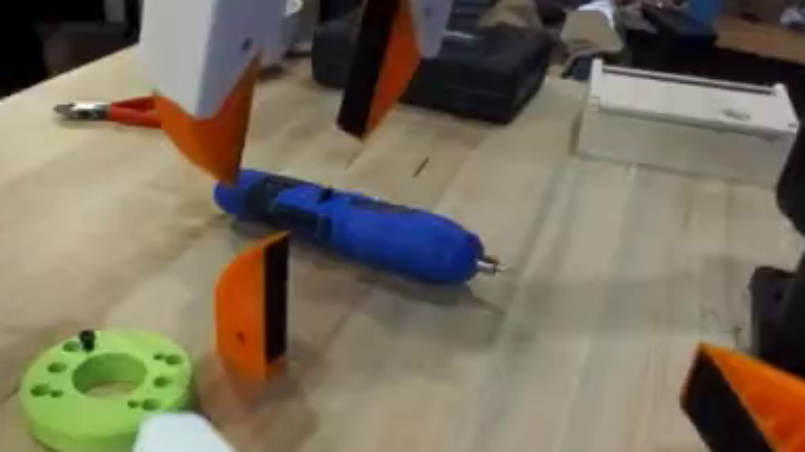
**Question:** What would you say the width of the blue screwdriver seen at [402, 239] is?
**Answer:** 4.3 centimeters

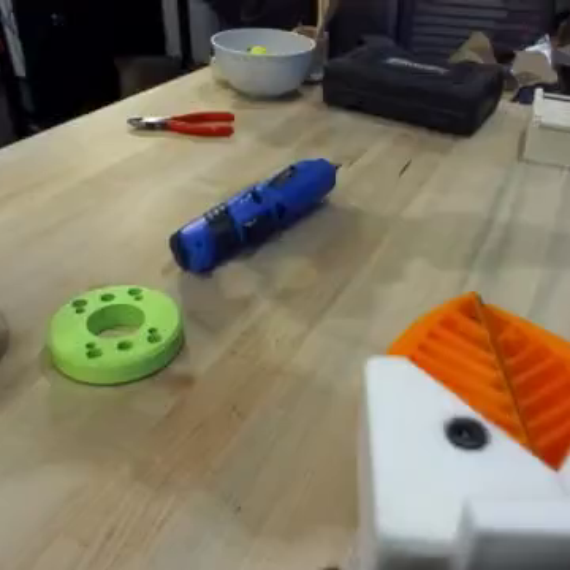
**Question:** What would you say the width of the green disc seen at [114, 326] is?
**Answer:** 8.5 centimeters

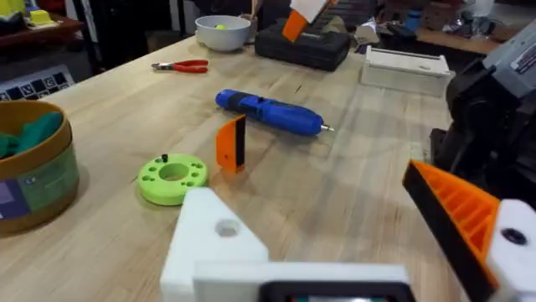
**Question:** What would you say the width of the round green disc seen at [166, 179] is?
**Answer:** 8.4 centimeters

